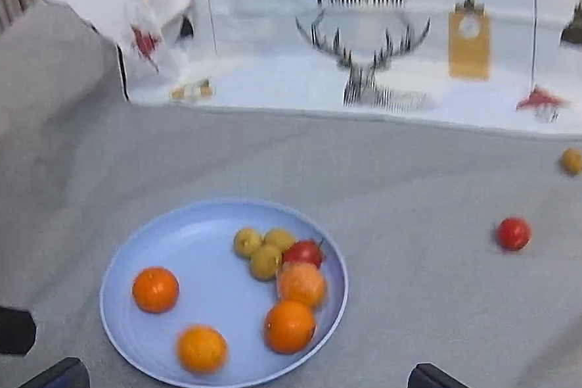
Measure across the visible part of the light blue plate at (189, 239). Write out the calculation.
True size ≈ 19.4 cm
Opposite edges: (100, 295), (347, 295)
Size in the image = 347 - 100 = 247 px
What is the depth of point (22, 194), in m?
0.45
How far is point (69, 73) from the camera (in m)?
0.51
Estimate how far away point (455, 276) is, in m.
0.39
